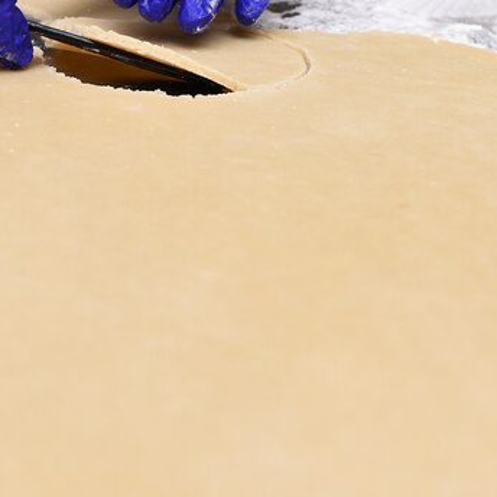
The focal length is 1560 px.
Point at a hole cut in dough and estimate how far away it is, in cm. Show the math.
Pixel: (165, 45)
Endpoints: (20, 5), (307, 68)
Size in the image = √((307 − 20)² + (68 − 5)²) = 294 px
Physical size ≈ 13.9 cm
Depth = focal length × physical size ÷ size in the image = 1560 × 13.9 ÷ 294 = 73.8 cm
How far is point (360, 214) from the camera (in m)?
0.580
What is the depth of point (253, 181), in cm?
59.9
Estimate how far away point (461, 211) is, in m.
0.586
